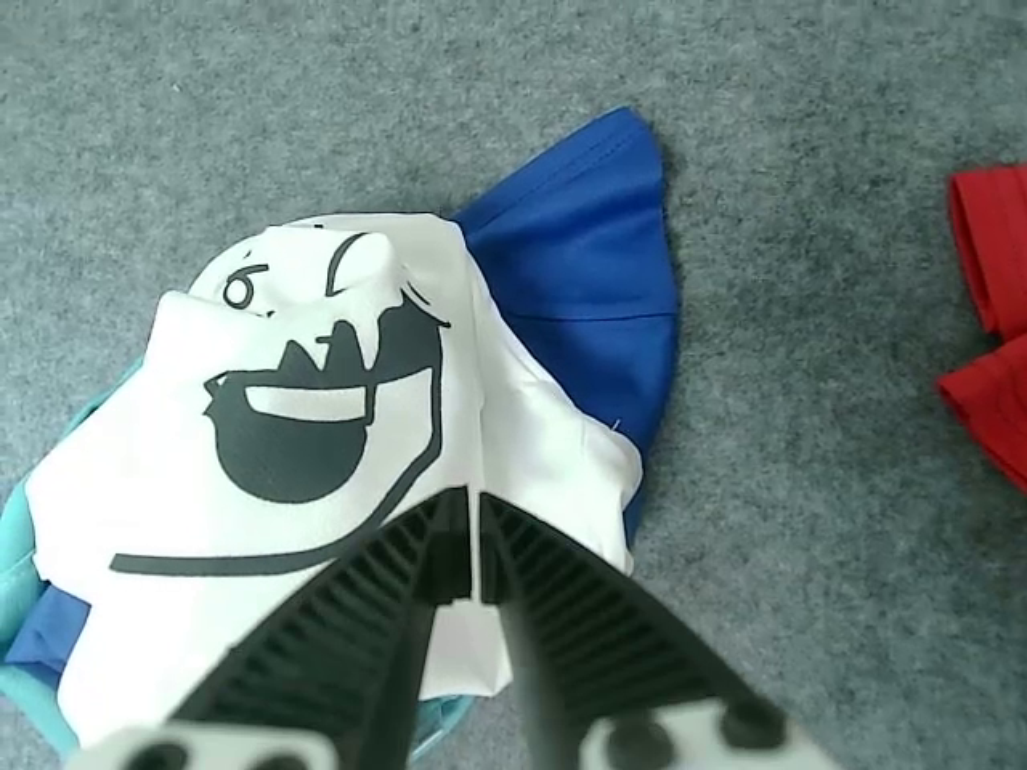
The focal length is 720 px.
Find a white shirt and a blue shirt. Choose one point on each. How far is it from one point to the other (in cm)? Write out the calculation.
White shirt: pixel (323, 417), depth ≈ 18.8 cm
Blue shirt: pixel (584, 273), depth ≈ 27.2 cm
Difference in the image plane ≈ 9.2 cm
Depth difference = 27.2 - 18.8 = 8.4 cm
Total distance = √(difference in the image plane² + depth difference²) = √(9.2² + 8.4²) = 12.5 cm
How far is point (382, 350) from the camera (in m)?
0.20
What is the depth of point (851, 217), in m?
0.26
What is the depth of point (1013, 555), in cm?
23.5
